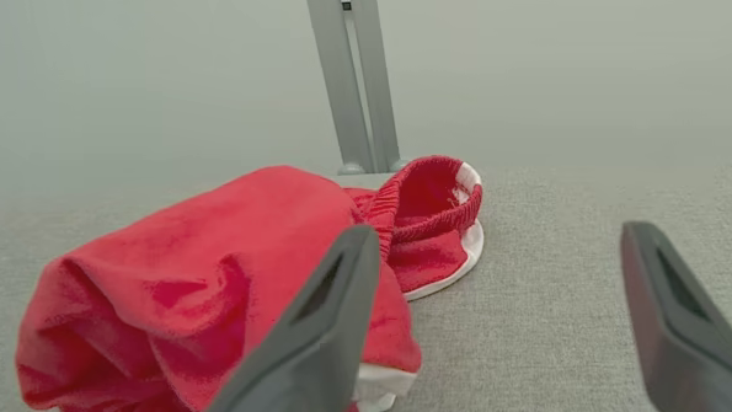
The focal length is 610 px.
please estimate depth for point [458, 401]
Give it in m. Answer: 0.251 metres
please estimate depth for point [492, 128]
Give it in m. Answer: 0.746 metres
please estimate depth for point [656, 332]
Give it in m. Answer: 0.081 metres
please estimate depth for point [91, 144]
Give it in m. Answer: 0.874 metres
